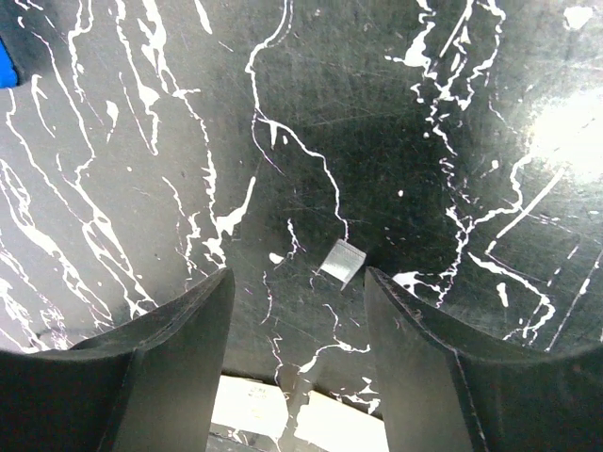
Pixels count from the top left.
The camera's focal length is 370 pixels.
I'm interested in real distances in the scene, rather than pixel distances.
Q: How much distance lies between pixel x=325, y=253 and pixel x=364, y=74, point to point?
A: I get 0.071 m.
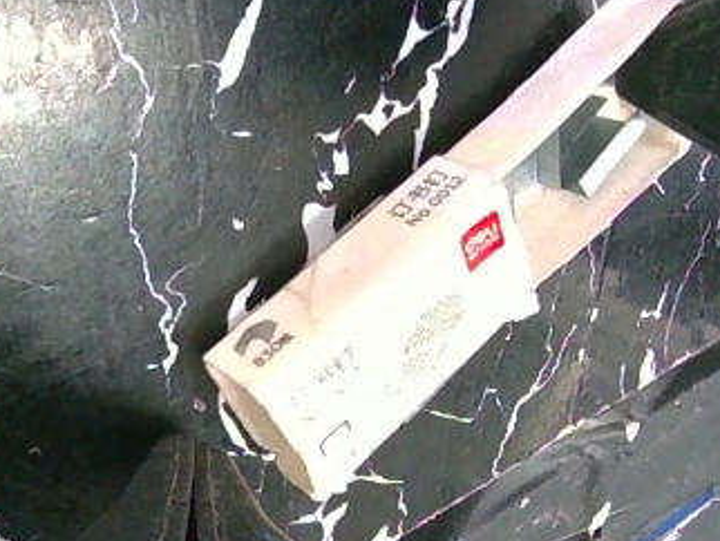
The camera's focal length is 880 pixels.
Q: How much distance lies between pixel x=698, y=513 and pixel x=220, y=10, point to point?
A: I get 0.295 m.
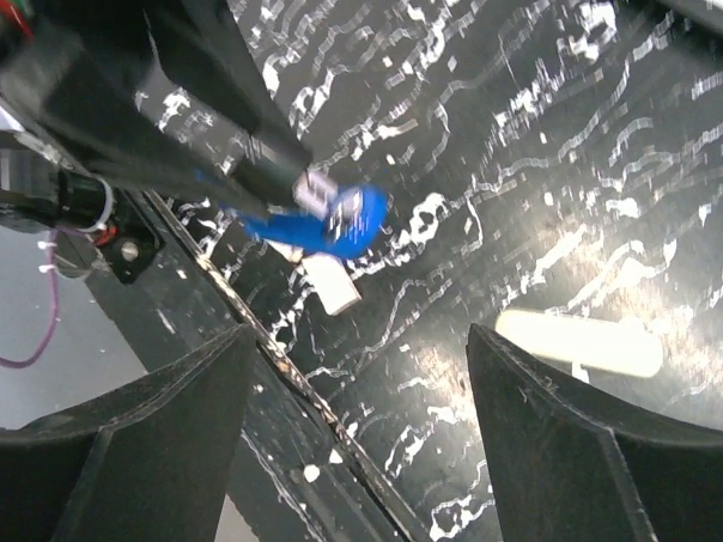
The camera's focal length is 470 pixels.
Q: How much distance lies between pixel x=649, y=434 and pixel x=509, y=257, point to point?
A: I get 0.318 m.
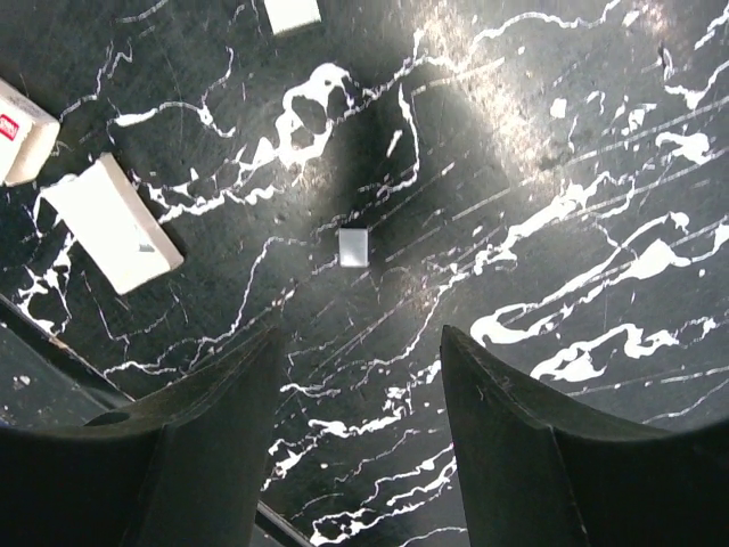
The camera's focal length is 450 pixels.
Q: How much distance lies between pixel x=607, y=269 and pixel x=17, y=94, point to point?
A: I get 0.259 m.
